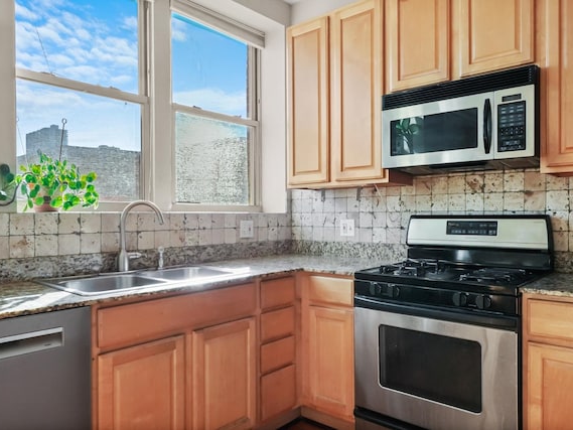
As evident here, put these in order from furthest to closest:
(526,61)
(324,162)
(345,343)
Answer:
(324,162), (345,343), (526,61)

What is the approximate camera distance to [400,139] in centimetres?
228

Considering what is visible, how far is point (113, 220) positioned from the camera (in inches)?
88.8

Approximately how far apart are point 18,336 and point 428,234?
1986mm

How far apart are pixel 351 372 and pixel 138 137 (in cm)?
177

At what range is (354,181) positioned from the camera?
254cm

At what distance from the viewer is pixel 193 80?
2.89 meters

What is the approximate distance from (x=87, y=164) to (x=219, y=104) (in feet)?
3.41

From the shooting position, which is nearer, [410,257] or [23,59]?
[23,59]

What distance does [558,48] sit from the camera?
72.5 inches

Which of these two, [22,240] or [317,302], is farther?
[317,302]

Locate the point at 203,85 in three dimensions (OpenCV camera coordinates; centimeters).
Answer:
(-55, -87, 295)

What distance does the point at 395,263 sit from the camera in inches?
99.1

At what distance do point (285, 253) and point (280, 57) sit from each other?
4.70 feet

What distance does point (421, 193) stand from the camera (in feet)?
8.44

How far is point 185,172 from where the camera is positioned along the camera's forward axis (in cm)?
280

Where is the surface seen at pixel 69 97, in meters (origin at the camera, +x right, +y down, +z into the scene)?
(-1.12, -0.61, 2.30)

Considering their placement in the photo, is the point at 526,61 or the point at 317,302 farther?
the point at 317,302

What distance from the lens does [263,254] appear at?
119 inches

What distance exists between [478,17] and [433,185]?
904mm

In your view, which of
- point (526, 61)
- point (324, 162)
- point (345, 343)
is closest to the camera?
point (526, 61)

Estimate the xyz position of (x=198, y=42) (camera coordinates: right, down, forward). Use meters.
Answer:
(-0.58, -1.14, 2.93)

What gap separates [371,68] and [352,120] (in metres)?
0.30
